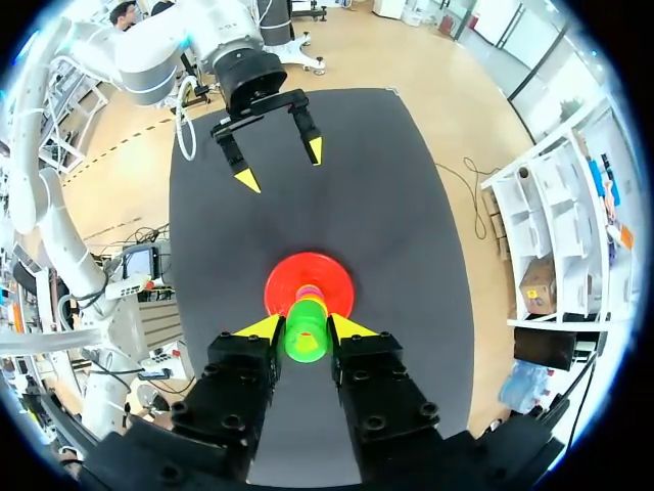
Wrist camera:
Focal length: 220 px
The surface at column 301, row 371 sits 0.385 meters from the camera.
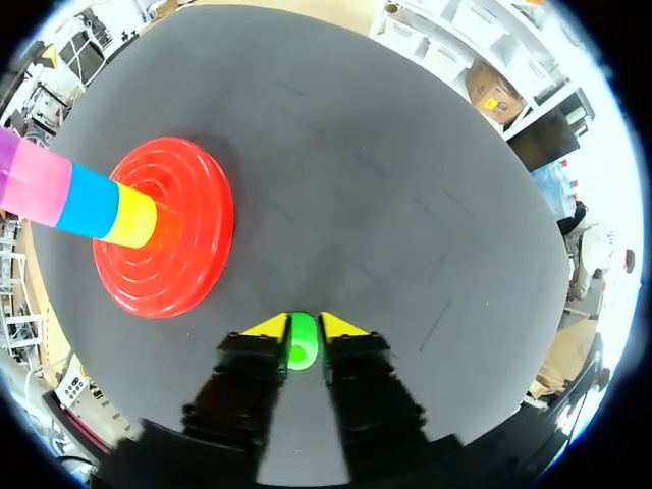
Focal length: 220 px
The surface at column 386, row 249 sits 0.175 meters from the camera.
